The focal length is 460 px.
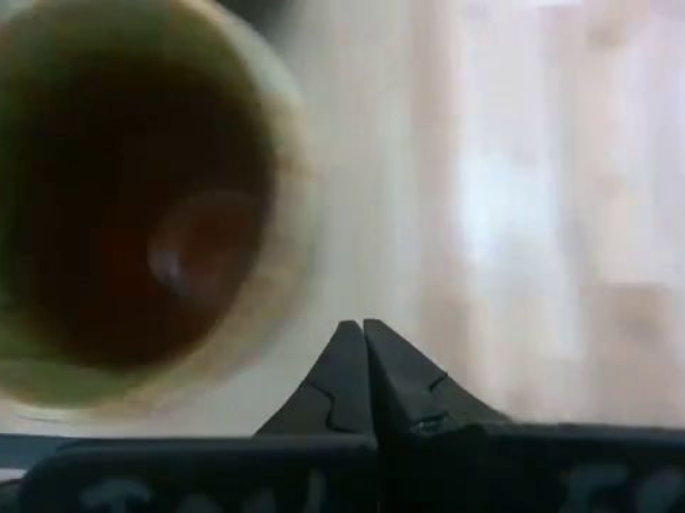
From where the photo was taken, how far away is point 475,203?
34.8 cm

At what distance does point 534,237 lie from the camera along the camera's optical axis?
1.123 ft

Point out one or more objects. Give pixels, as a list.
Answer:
- olive-brown mug (94,200)

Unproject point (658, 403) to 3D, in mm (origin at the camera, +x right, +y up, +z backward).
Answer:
(211, -99, -323)

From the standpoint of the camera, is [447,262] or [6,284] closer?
[6,284]

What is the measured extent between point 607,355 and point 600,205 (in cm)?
10.5

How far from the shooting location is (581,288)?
336 mm

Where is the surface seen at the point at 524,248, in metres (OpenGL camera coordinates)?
(0.130, 0.005, -0.342)

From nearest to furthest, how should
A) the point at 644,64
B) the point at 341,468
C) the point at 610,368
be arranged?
1. the point at 341,468
2. the point at 610,368
3. the point at 644,64

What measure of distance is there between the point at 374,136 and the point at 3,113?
0.894 feet

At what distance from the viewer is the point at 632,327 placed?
13.01 inches

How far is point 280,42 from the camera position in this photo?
1.225 ft

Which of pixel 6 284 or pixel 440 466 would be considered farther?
pixel 6 284

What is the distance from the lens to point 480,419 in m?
0.064

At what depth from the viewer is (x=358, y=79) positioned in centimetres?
36.6

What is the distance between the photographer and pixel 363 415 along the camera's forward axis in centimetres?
7.1

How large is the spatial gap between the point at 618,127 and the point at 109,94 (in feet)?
1.141

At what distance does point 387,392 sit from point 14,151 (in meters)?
0.125
